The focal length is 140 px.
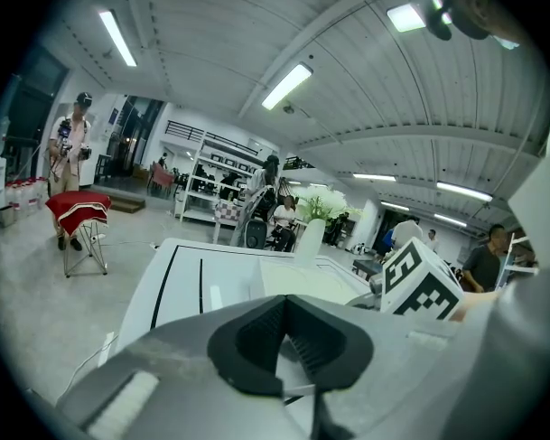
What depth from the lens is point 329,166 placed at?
4.11m

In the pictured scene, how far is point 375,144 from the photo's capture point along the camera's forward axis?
7.194 ft

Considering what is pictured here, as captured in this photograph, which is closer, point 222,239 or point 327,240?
point 222,239

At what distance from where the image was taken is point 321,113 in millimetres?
2052

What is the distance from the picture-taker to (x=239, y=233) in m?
1.71

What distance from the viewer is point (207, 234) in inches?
97.97

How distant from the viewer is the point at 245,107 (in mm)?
2318

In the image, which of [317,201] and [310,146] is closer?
[317,201]

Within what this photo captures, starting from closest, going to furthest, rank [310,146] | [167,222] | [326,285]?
1. [326,285]
2. [167,222]
3. [310,146]

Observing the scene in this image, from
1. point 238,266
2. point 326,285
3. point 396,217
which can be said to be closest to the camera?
point 326,285

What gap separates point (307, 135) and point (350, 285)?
3.52 m

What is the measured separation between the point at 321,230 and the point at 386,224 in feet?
17.76

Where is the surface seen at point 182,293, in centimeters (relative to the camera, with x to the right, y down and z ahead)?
(-17.6, 13.7, 21.2)

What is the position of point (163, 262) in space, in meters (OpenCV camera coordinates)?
(-0.266, 0.098, 0.263)

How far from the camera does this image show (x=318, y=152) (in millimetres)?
3603

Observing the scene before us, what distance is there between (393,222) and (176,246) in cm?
581.0

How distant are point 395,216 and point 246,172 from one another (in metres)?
5.17

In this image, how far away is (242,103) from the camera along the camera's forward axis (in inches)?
94.36

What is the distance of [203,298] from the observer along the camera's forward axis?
0.22 meters

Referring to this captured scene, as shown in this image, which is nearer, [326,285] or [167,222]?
[326,285]

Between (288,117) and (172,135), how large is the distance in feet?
15.19

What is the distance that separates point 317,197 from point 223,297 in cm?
37.7

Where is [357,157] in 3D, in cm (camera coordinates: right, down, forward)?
(214.1, -166.0, 306.0)
